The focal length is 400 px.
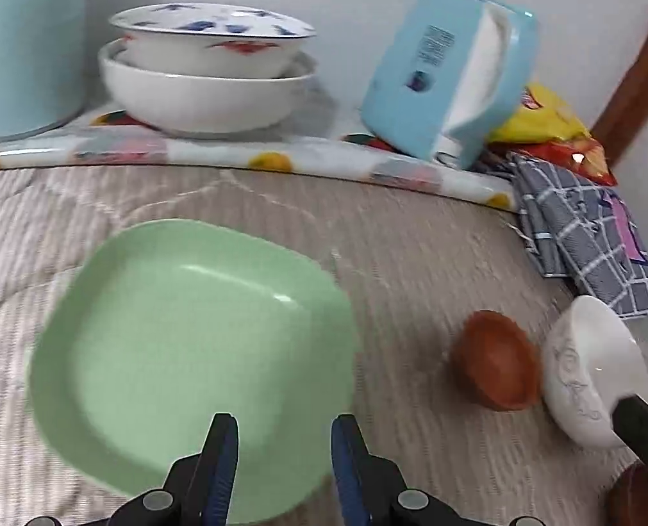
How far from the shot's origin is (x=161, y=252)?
205 mm

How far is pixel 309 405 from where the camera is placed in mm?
180

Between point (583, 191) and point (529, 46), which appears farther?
point (583, 191)

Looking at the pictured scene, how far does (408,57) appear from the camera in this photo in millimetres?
360

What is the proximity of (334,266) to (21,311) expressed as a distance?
209 mm

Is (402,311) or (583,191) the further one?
(583,191)

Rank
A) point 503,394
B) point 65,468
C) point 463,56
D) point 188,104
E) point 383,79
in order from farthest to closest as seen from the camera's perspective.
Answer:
point 383,79
point 463,56
point 188,104
point 503,394
point 65,468

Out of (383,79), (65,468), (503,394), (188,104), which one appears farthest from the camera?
(383,79)

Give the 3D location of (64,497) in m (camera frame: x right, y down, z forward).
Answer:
(-0.121, 0.106, 0.130)

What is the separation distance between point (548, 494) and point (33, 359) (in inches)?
12.66

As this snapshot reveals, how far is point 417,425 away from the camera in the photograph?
0.711ft

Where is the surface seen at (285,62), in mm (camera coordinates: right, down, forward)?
(-28, -173, 305)

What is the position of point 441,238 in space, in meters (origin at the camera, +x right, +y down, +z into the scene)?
(0.105, -0.024, 0.343)

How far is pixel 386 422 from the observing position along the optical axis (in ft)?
0.693

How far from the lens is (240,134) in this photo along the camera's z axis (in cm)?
33.0

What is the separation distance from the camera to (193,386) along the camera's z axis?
17.9 centimetres

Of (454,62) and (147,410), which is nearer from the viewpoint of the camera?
(147,410)

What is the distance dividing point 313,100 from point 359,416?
374 millimetres

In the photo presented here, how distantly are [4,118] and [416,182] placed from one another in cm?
38.7

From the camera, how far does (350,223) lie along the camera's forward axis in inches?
12.35

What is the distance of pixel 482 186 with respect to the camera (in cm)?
38.8

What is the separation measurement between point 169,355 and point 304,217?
0.513 feet

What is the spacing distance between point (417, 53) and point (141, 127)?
27.0cm
